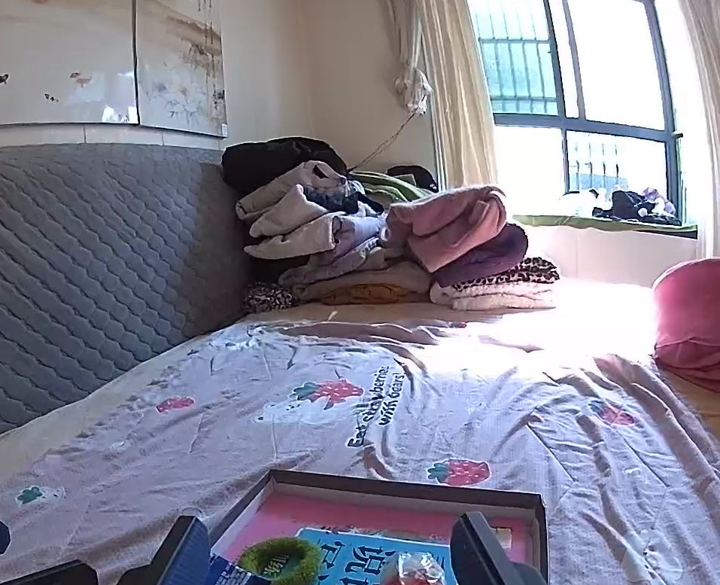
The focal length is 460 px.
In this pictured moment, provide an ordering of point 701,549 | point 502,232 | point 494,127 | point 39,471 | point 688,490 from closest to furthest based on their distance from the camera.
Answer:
point 701,549 < point 688,490 < point 39,471 < point 502,232 < point 494,127

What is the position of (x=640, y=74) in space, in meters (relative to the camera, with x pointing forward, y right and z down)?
(2.857, 2.157, -1.851)

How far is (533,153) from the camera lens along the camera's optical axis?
127.08 inches

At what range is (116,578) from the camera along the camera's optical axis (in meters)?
0.330

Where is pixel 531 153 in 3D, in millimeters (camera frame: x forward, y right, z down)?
(3233, 1277, -1105)

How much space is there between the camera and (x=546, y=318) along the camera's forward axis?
1.079 m

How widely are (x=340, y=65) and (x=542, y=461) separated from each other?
2.855 meters

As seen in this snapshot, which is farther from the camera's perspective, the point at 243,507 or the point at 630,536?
the point at 243,507

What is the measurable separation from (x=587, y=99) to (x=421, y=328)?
3.097 m

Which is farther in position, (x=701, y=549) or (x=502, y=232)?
(x=502, y=232)

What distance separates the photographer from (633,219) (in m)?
2.651

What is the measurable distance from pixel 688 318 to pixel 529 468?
0.515 m

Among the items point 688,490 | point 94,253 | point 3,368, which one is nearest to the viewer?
point 688,490

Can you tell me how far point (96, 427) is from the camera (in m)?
0.656

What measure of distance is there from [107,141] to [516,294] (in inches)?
52.24

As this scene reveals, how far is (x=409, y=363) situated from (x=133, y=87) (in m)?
1.323

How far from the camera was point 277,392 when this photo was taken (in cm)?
74.4

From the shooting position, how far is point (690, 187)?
2.677 m

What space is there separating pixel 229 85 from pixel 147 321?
4.496ft

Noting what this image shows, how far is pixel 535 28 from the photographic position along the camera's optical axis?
302.7cm

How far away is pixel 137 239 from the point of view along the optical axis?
109.8cm

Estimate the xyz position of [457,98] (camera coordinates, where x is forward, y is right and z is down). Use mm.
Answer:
(2517, 570, -1165)
